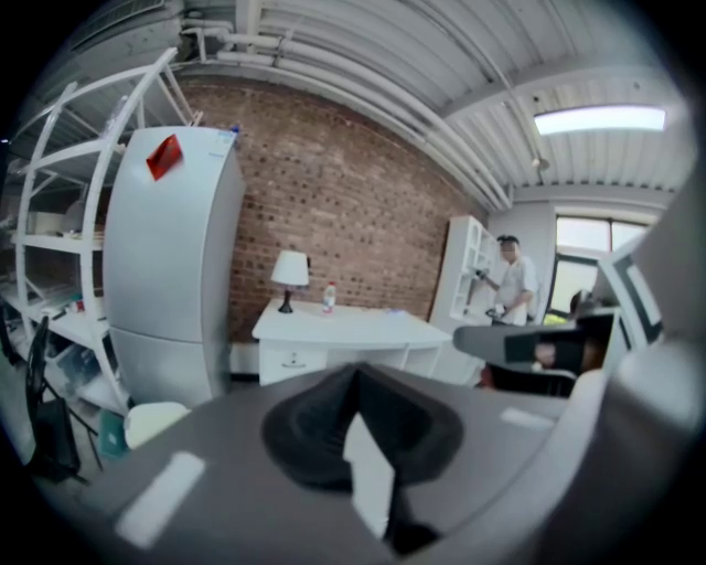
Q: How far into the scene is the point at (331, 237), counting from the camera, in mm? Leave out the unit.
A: 1272
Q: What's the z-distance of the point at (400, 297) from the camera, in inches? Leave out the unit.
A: 67.2
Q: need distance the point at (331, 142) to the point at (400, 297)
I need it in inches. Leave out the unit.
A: 62.0
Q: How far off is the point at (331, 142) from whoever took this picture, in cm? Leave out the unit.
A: 111.1
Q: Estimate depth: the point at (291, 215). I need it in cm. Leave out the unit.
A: 111.2
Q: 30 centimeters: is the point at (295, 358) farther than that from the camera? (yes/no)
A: yes
